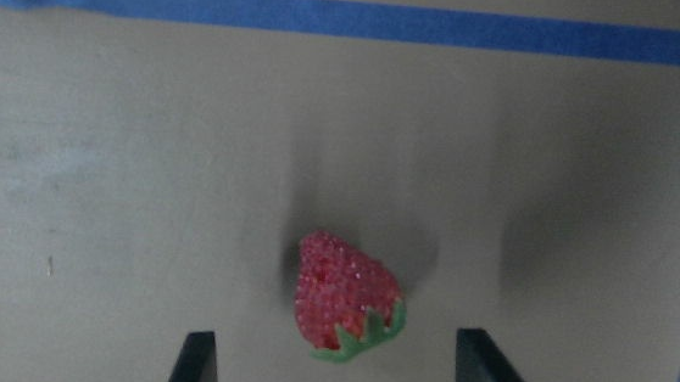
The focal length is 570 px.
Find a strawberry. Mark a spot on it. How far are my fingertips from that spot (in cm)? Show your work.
Where the fingertips would meet: at (334, 357), depth ≈ 16.0 cm
Strawberry: at (351, 309), depth ≈ 15.2 cm
Ahead = object depth - fingertip depth = 15.2 - 16.0 = -0.8 cm
Right of the fingertips ≈ 0.4 cm
Down from the fingertips ≈ -1.6 cm
Straight-line distance = √(ahead² + right² + down²) = √((-0.8)² + 0.4² + (-1.6)²) = 1.8 cm
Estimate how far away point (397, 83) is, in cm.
16.4
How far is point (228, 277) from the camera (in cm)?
18.0
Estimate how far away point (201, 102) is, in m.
0.167
